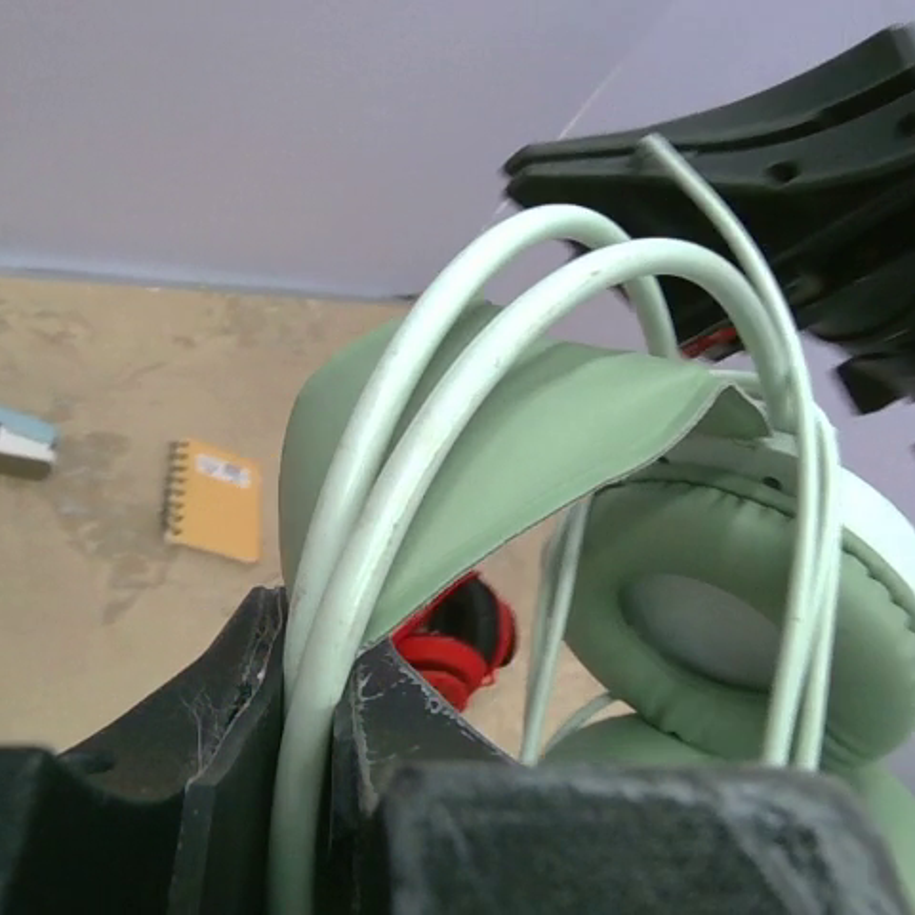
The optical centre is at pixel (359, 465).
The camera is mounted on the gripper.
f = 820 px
Suppose the camera sits at the origin with axes x forward, y right, z down. Where, in inches, is the red headset?
(26.7, 3.2, 5.6)
Estimate the offset from the camera to the yellow spiral notebook in inches, expressed along x forward, y right, z down.
(27.7, -4.9, 0.5)
